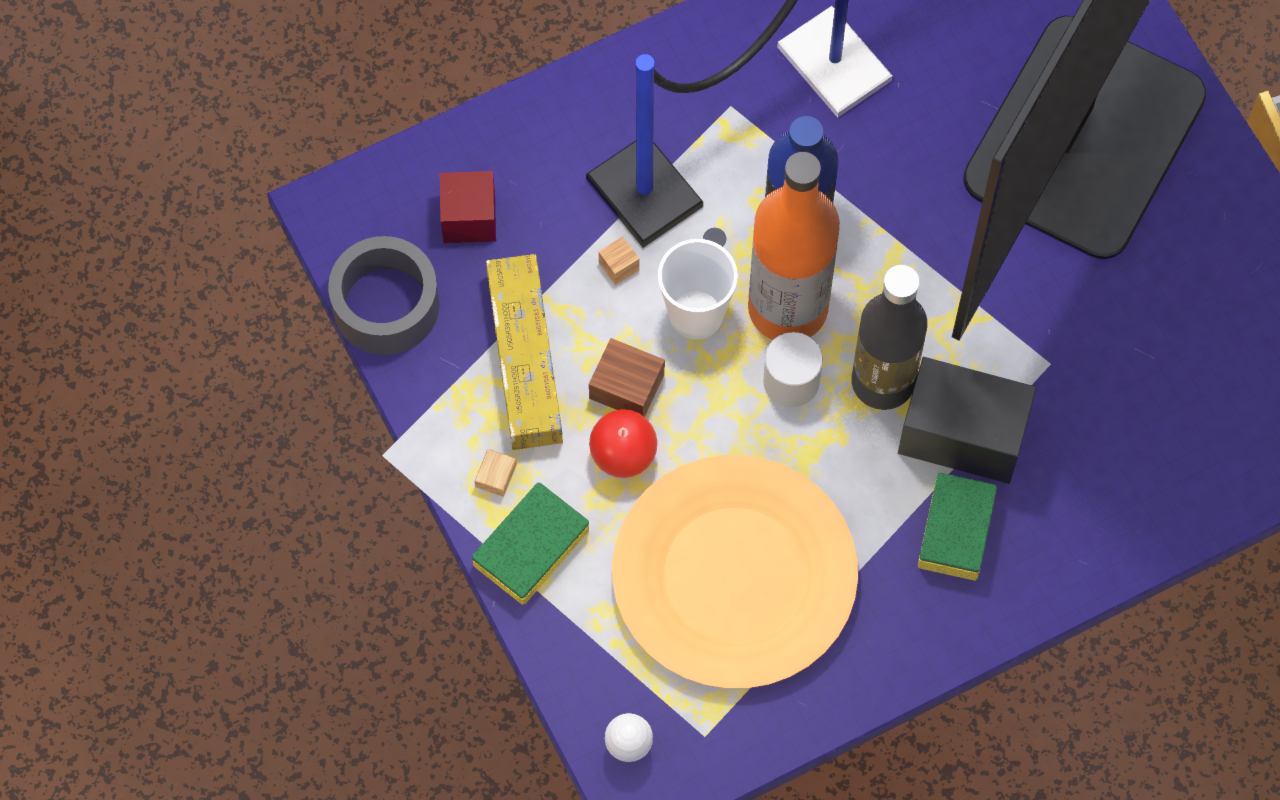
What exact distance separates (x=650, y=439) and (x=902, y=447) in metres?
0.233

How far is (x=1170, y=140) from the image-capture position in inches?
123.03

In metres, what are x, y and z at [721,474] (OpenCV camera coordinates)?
(0.075, 0.068, 2.997)

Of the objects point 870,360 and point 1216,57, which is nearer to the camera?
point 870,360

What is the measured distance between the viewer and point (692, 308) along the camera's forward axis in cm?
297.2

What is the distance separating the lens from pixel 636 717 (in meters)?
2.890

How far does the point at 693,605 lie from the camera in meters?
2.961

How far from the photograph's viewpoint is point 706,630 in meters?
2.952

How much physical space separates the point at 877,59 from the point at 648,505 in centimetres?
50.8

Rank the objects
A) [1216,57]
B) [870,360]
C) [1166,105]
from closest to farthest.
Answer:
1. [870,360]
2. [1166,105]
3. [1216,57]

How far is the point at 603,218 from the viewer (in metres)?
3.106

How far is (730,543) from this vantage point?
298.2 centimetres

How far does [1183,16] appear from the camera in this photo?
13.354ft

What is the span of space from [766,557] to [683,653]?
0.398 feet

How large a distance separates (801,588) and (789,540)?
1.86 inches

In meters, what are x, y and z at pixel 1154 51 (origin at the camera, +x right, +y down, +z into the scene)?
(0.500, -0.339, 3.171)

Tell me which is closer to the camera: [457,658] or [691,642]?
[691,642]
